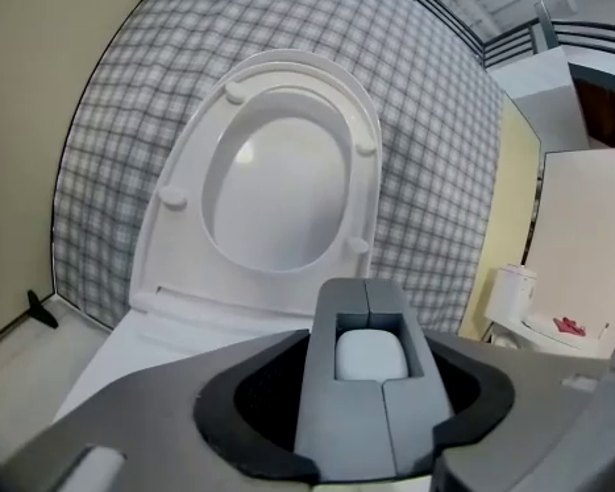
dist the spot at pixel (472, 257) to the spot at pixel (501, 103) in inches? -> 39
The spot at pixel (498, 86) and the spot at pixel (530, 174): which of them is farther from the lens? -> spot at pixel (530, 174)
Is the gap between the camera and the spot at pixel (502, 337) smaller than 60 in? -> Yep
